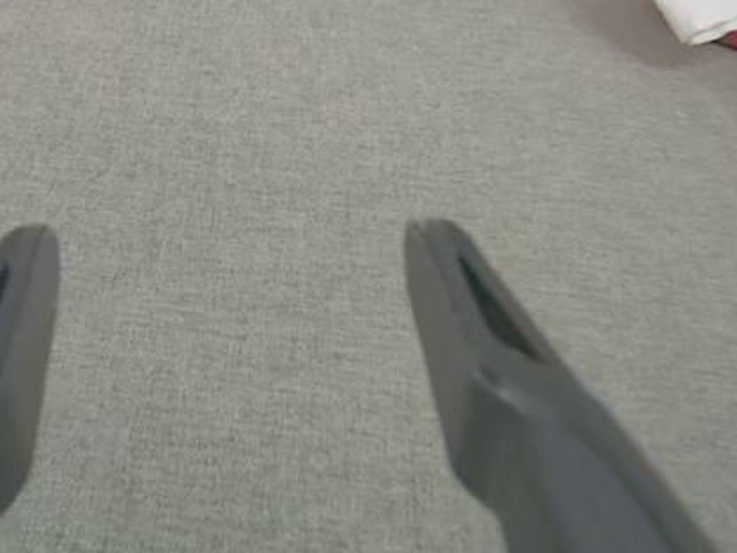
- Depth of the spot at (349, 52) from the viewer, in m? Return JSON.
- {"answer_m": 0.326}
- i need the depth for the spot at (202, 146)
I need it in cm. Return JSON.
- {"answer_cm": 27.2}
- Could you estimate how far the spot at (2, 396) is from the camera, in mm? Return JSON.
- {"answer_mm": 82}
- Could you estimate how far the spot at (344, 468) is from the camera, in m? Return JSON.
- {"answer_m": 0.213}
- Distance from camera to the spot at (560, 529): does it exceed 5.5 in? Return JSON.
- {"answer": false}
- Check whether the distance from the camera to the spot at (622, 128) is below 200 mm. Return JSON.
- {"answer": false}
